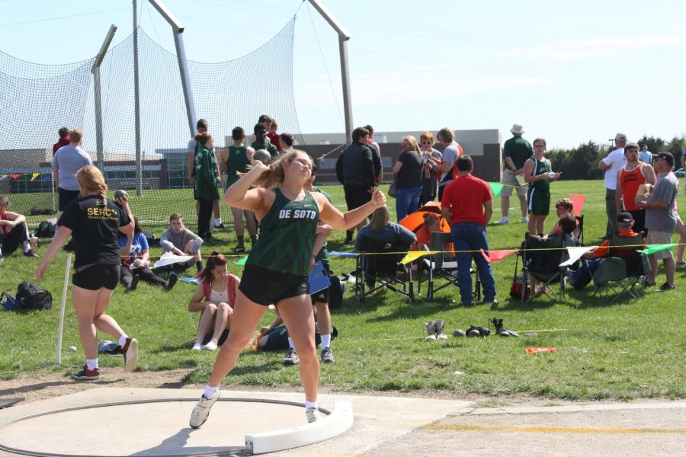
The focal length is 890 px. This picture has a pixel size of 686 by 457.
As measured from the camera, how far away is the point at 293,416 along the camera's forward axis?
659cm

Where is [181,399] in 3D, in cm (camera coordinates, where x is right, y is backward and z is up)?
(-130, -721, -138)

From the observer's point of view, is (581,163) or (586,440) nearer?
(586,440)

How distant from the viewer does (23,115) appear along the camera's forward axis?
18.9m

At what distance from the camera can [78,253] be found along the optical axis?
8.16 meters

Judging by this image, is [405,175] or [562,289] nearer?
[562,289]

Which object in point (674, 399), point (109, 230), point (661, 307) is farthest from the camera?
point (661, 307)

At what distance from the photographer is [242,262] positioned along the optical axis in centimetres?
1175

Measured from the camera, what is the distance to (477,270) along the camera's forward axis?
1236 centimetres

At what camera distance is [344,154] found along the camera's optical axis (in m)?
15.0

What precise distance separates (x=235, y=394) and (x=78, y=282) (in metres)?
1.92

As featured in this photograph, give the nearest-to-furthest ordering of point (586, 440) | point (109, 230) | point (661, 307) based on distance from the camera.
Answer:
point (586, 440) < point (109, 230) < point (661, 307)

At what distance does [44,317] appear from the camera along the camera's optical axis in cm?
1220

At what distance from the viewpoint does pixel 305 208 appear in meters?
5.95

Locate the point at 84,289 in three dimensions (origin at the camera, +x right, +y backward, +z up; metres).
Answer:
(-2.37, -8.18, -0.56)

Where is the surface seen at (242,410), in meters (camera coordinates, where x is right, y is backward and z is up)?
(-0.77, -6.83, -1.39)

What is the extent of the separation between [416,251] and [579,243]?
7.87 feet

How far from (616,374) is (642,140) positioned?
195 feet

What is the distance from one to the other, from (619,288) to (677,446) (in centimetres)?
764

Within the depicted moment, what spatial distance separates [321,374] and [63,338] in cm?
460

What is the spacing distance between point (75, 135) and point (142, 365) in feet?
17.9

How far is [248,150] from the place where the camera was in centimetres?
1472

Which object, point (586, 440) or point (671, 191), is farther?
point (671, 191)
